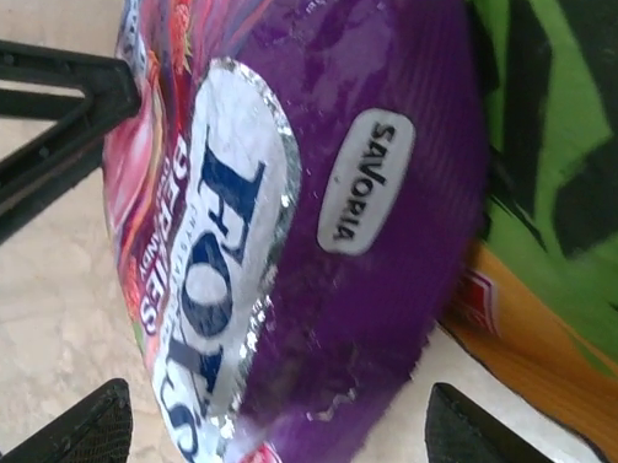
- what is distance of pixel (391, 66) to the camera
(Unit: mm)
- 65mm
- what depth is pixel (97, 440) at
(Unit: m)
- 0.078m
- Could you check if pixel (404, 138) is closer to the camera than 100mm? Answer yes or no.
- yes
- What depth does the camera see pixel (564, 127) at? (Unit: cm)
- 6.4cm
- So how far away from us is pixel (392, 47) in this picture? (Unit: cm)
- 6.4cm
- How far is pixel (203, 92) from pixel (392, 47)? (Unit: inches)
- 1.5in
